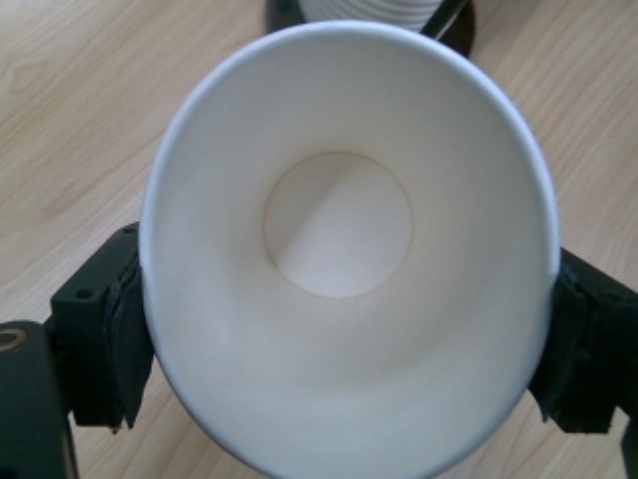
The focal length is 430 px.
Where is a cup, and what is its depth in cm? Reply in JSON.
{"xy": [341, 260], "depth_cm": 14.2}
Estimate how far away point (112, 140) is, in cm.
19.9
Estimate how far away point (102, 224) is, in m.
0.191
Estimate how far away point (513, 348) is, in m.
0.081
